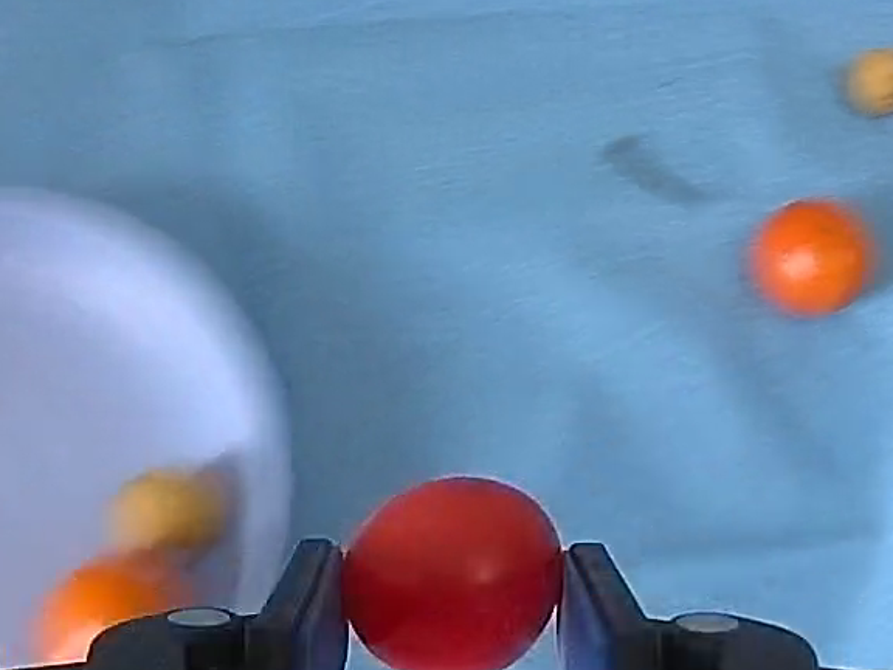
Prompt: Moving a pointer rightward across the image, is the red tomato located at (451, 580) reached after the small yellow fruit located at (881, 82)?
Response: no

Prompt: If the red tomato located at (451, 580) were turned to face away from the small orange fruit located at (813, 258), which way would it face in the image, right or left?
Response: left

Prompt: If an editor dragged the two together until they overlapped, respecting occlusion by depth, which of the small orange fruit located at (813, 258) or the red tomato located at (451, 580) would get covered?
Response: the small orange fruit

